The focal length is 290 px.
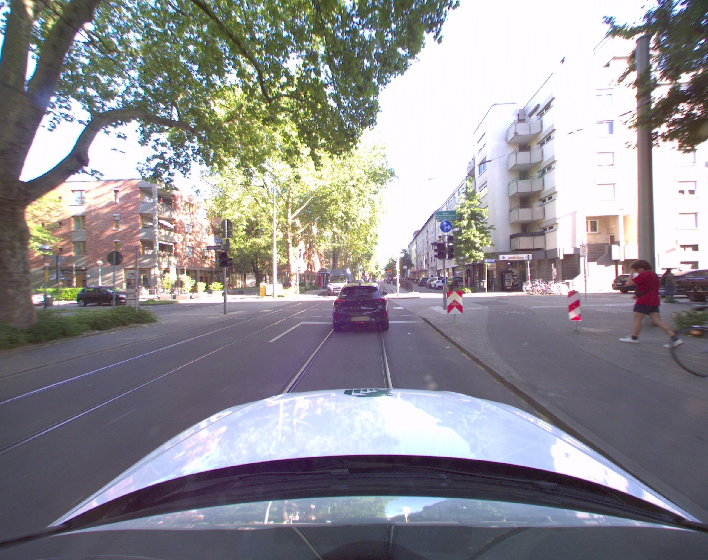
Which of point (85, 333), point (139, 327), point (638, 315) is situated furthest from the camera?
point (139, 327)

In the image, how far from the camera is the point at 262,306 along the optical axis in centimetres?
1849

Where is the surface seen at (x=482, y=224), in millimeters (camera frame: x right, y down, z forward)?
(12060, -5041, 26528)

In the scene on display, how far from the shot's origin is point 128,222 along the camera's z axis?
1363 inches

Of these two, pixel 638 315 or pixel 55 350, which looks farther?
pixel 55 350

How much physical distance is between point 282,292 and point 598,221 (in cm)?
3014

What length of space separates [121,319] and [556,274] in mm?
30909

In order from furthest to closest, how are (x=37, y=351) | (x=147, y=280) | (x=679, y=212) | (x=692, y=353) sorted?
(x=147, y=280)
(x=679, y=212)
(x=37, y=351)
(x=692, y=353)

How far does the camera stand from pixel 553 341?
6.07 metres

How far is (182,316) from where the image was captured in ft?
46.6

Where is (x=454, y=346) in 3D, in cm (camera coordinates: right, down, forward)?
(225, 145, 635)

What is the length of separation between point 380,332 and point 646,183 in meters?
8.35

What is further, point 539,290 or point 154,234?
point 154,234

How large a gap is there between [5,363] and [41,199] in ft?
13.8

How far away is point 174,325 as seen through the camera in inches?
442

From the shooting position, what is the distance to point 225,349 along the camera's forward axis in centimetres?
674

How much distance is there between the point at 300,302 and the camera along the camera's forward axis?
21.4m

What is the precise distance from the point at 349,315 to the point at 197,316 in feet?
30.1

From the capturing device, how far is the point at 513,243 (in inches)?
1101

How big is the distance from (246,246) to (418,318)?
39.9 metres

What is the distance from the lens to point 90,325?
980cm

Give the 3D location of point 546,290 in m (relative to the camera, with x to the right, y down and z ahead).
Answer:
(14.60, 0.80, 21.37)

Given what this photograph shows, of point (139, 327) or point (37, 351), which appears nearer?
point (37, 351)
